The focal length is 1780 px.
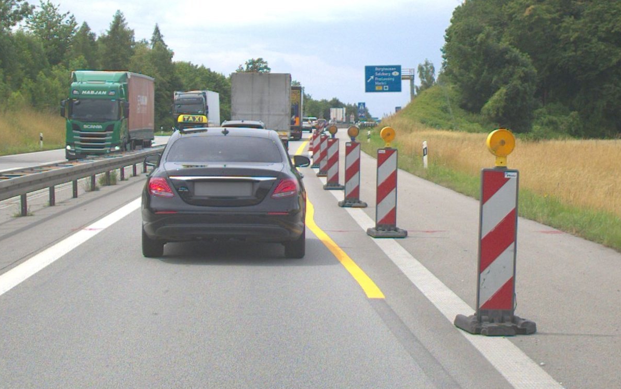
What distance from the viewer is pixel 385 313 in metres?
14.6

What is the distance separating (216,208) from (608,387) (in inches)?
324

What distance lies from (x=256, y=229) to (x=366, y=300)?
292 centimetres

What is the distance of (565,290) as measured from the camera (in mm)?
16503

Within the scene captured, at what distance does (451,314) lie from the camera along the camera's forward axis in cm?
1358

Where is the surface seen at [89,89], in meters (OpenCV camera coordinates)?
(-9.70, -4.56, 77.82)

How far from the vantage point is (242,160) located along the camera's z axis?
1831 centimetres

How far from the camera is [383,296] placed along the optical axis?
15901mm

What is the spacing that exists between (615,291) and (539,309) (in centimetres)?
181

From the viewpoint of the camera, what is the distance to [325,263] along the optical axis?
1953cm

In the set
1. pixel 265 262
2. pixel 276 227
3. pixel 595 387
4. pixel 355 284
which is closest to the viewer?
pixel 595 387

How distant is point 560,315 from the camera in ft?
47.4

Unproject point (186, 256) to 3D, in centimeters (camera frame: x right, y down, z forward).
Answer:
(-141, 70, 2023)

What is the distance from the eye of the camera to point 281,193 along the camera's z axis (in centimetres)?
1822

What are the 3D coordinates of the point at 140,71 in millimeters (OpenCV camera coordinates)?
(-7610, -5477, 79504)

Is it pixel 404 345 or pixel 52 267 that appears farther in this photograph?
pixel 52 267

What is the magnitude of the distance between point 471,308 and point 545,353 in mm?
2817

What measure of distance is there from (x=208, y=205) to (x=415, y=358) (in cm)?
692

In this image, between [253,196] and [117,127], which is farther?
[117,127]

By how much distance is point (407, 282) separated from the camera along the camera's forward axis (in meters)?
17.3

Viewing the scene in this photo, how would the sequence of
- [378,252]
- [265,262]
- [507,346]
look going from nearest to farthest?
1. [507,346]
2. [265,262]
3. [378,252]

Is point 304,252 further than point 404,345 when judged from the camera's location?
Yes

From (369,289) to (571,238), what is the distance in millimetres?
8199
